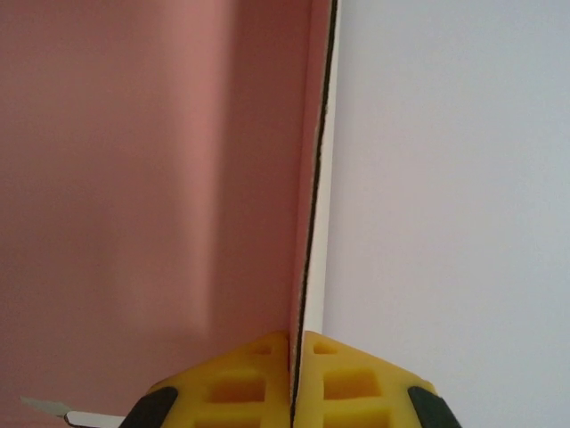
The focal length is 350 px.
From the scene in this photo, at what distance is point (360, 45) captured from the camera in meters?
0.481

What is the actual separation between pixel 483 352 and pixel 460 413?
11.2 cm

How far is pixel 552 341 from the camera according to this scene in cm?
45.8

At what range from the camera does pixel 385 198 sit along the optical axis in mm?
514

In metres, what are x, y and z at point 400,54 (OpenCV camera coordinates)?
(0.152, -0.212, 0.463)

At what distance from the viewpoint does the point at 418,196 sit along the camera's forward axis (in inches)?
19.42

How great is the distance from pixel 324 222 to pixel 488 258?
0.229 meters

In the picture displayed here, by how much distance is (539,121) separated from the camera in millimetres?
414

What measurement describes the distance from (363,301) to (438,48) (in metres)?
0.381

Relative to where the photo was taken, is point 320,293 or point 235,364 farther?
point 320,293

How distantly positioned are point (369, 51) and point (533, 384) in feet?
1.693

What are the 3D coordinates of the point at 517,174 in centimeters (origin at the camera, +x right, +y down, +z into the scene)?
(29.2, -4.9, 43.6)

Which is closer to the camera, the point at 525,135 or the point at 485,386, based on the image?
the point at 525,135

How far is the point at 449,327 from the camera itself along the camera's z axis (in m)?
0.513

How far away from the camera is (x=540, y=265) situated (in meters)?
0.447

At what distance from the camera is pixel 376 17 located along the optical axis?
46.4 centimetres

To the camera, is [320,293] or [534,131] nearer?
[534,131]
